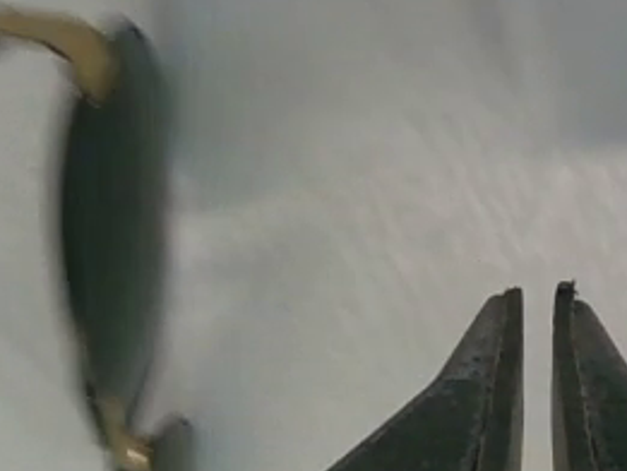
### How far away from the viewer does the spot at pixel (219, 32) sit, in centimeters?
17.5 cm.

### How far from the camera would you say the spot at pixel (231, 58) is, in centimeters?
17.7 cm.

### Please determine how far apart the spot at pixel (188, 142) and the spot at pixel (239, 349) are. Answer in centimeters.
4.5 cm.

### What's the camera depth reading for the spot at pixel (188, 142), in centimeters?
18.9 cm.

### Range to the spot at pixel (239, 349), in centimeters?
21.2 cm.

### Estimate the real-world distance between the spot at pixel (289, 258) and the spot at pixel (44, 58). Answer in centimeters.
5.4 cm.

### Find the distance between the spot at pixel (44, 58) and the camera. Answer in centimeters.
19.0 cm.

